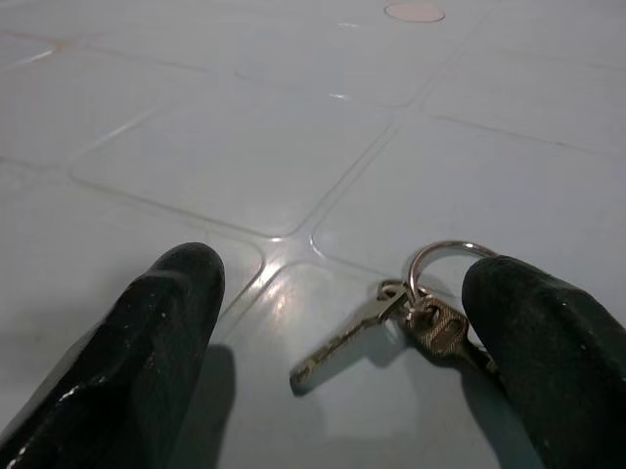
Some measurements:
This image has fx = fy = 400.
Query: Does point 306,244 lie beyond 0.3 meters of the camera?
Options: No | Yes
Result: No
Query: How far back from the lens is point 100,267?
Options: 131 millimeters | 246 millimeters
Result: 131 millimeters
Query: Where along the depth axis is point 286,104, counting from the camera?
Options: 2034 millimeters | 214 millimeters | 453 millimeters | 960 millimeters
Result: 214 millimeters
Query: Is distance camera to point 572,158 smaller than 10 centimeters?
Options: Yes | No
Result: No
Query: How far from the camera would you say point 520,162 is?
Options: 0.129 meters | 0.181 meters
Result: 0.181 meters
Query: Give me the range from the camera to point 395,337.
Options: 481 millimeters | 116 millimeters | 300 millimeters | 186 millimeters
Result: 116 millimeters
